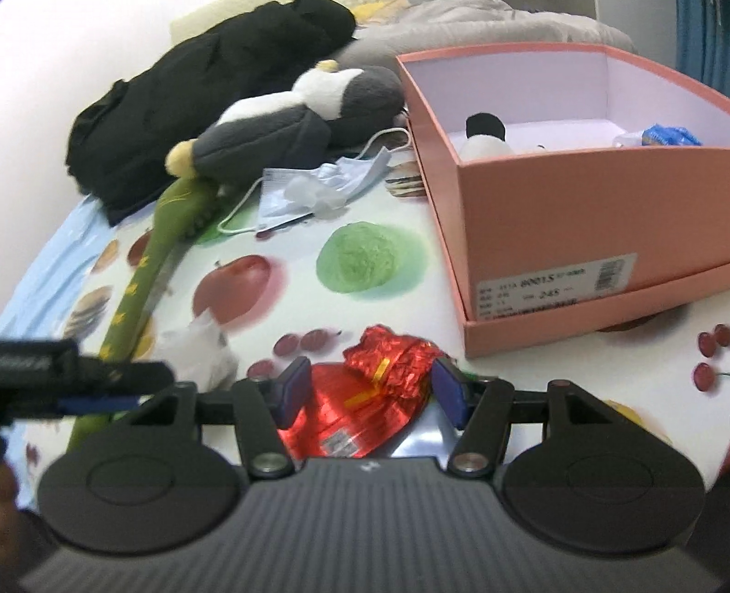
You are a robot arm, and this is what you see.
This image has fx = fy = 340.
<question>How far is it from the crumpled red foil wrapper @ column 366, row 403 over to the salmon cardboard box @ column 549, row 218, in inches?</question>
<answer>roughly 4.3 inches</answer>
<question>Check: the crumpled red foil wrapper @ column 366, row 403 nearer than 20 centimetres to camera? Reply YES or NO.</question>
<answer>YES</answer>
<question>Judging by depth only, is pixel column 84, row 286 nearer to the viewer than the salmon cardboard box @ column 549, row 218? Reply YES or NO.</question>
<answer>NO</answer>
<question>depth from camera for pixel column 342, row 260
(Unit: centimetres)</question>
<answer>roughly 28.3 centimetres</answer>
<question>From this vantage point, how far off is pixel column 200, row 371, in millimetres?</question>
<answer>roughly 188 millimetres</answer>
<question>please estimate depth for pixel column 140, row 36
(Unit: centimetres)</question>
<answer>roughly 126.6 centimetres</answer>
